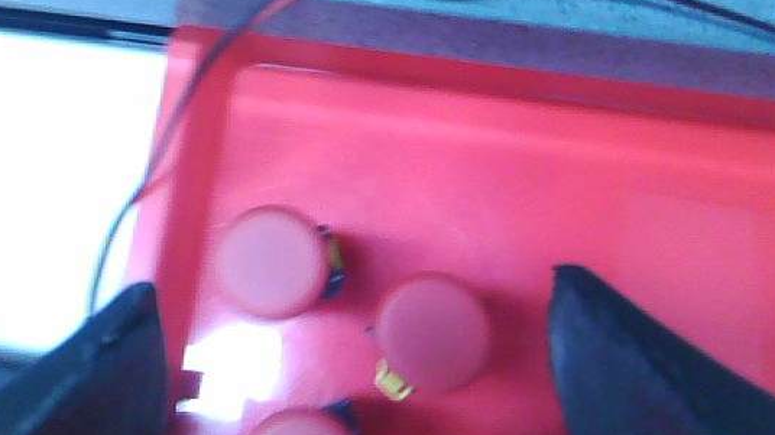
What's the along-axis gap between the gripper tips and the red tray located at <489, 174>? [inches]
7.5 inches
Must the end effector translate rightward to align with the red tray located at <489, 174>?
Yes
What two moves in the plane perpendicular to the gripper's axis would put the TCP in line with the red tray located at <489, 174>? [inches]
2.3 inches right / 2.2 inches down
